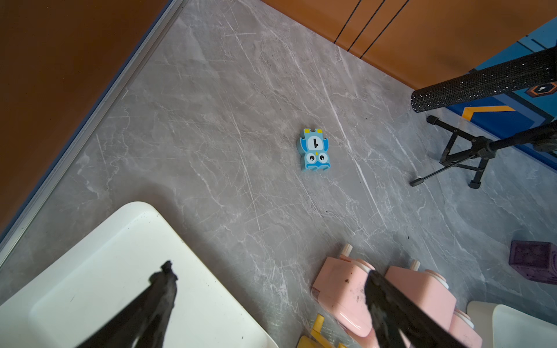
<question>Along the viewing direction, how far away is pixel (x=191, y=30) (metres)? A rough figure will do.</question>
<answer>Somewhere near 0.36 m.</answer>
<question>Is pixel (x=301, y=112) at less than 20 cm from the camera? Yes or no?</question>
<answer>no</answer>
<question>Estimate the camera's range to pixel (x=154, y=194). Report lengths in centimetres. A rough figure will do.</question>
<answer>28 cm.</answer>
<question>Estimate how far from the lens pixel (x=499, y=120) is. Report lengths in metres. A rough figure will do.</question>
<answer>Pixel (x=499, y=120) sits about 0.49 m away.</answer>
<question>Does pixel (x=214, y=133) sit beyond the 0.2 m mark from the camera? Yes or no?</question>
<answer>yes</answer>
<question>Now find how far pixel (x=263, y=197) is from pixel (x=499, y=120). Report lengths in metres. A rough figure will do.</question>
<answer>That's roughly 0.63 m.</answer>
